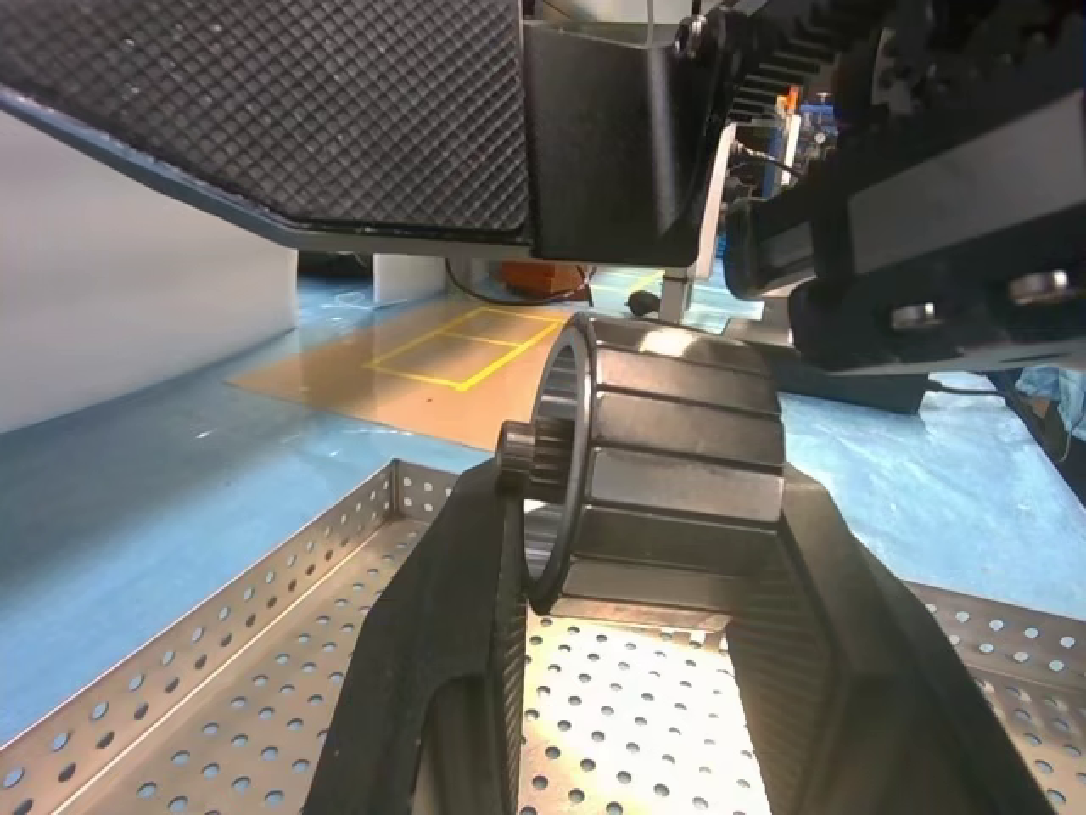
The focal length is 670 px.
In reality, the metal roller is 35 millimetres wide.
